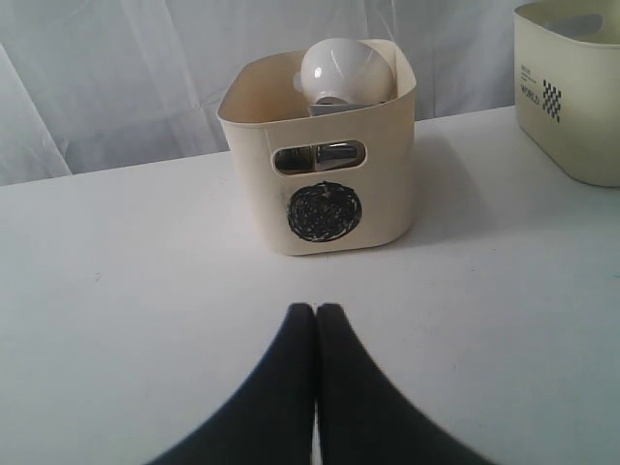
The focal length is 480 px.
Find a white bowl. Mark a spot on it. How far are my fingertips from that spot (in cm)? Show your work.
Where the fingertips would meet: at (315, 338), depth ≈ 12.0 cm
White bowl: at (344, 71), depth ≈ 50.7 cm
Forward = object depth − fingertip depth = 50.7 − 12.0 = 38.7 cm
Right of the fingertips ≈ 3.6 cm
Down from the fingertips ≈ -18.0 cm
Total distance = √(forward² + right² + down²) = √(38.7² + 3.6² + (-18.0)²) = 42.8 cm
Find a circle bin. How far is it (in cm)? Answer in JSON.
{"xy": [325, 160], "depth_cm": 41.5}
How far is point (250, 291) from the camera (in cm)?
43.0
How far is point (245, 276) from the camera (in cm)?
45.0
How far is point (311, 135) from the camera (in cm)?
37.7
